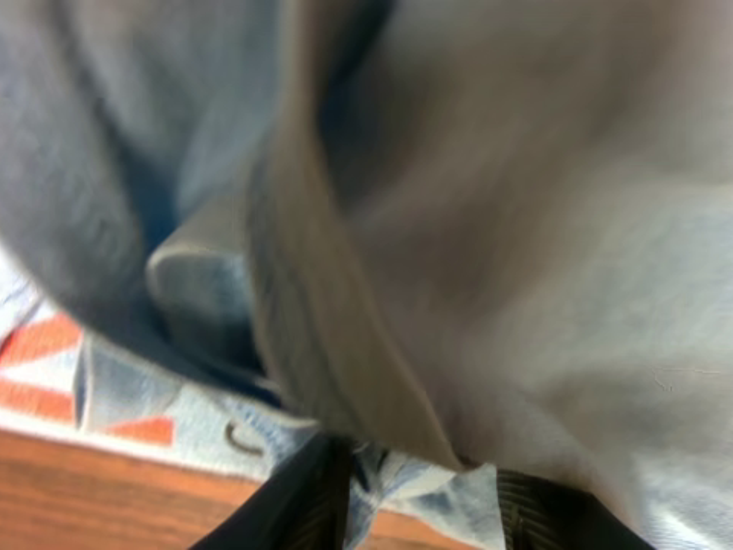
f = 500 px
Measured from the fingertips, the garment at pixel <573, 211> is 5.4 centimeters away.
